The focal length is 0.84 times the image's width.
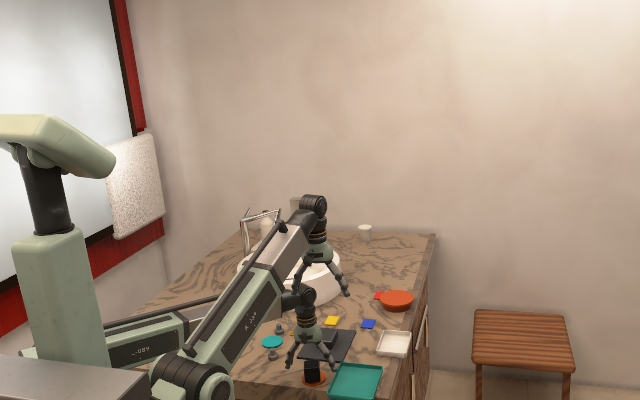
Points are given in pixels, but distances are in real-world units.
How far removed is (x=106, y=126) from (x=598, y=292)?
2624 mm

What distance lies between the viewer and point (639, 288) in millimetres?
2666

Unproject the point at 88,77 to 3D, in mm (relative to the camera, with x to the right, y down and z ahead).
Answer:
(-1120, -593, 2621)

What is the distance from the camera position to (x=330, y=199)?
3.02 meters

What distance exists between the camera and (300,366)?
1780 millimetres

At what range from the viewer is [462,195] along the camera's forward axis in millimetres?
2790

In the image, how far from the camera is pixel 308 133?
2.94m

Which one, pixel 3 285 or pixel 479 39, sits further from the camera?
pixel 479 39

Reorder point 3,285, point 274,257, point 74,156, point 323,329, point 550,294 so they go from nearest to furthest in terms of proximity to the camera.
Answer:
point 74,156 < point 274,257 < point 323,329 < point 3,285 < point 550,294

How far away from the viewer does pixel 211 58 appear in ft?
9.78

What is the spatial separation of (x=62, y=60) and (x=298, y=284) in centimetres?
170.1

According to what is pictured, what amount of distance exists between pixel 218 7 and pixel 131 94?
71.3cm

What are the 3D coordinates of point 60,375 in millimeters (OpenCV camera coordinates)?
(-442, 299, 923)

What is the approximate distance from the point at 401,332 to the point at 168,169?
1934 millimetres

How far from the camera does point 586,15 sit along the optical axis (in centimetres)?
239.5

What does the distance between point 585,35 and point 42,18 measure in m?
2.39

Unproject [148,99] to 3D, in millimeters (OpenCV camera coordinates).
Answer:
(-1004, -588, 3171)

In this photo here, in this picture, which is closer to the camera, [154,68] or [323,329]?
[323,329]

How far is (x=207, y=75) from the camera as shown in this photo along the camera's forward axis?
3016 millimetres

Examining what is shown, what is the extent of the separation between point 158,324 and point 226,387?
0.34 metres

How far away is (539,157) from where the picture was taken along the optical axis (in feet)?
8.62

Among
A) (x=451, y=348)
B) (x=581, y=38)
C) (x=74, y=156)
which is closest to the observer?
(x=74, y=156)
